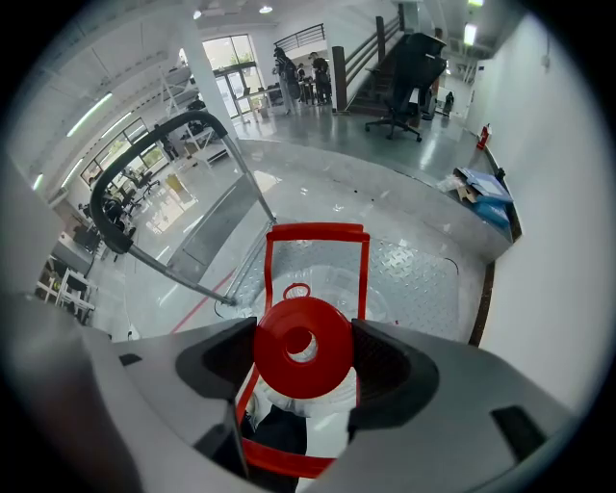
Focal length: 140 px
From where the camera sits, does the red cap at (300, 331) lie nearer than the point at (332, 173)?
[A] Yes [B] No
A
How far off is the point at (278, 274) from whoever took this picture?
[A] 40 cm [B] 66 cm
B
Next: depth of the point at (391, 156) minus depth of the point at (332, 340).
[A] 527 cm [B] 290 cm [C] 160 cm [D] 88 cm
D
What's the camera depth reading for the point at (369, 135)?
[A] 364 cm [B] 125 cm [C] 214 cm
B
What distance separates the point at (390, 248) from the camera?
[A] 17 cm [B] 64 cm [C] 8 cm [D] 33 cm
B
